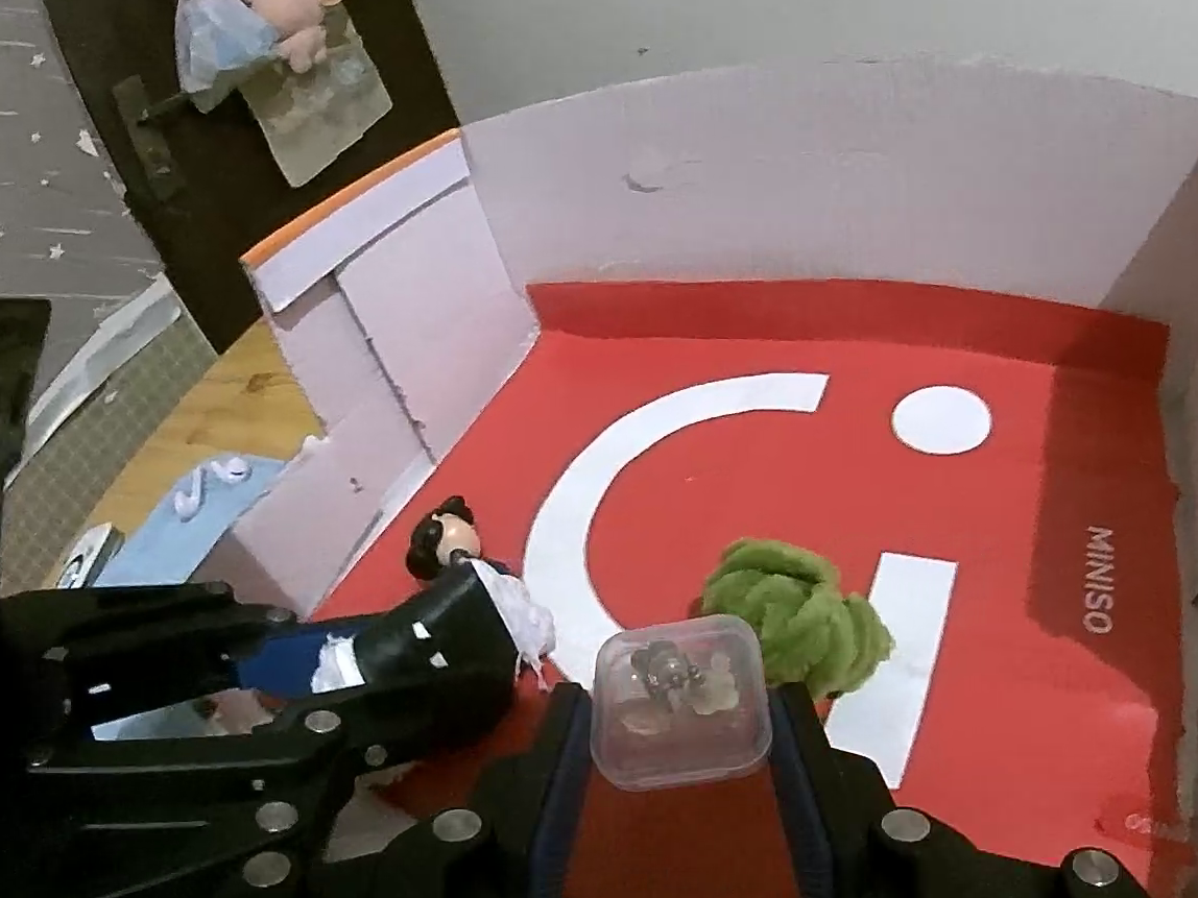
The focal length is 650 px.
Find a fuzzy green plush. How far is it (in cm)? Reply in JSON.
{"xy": [822, 637], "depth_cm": 12.8}
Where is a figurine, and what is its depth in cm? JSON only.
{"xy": [446, 538], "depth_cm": 17.5}
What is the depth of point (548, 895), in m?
0.075
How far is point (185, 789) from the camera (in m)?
0.080
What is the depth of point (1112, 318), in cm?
16.5
